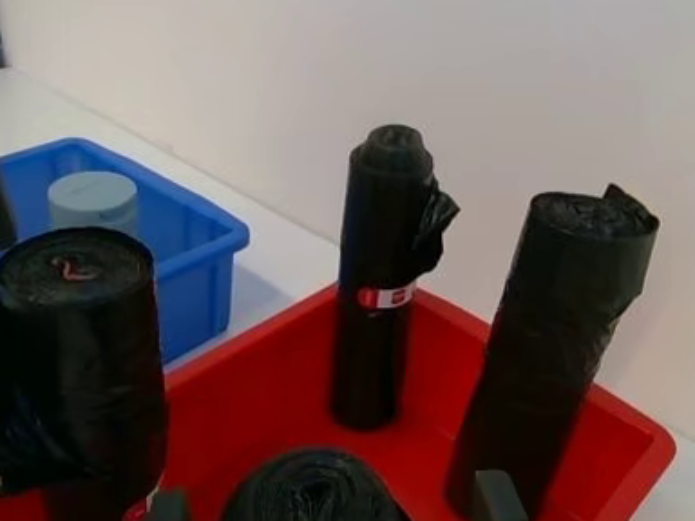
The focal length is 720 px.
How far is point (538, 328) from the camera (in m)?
0.277
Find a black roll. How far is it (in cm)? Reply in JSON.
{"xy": [585, 245], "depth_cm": 25.4}
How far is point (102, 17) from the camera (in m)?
0.635
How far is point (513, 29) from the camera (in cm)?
39.0
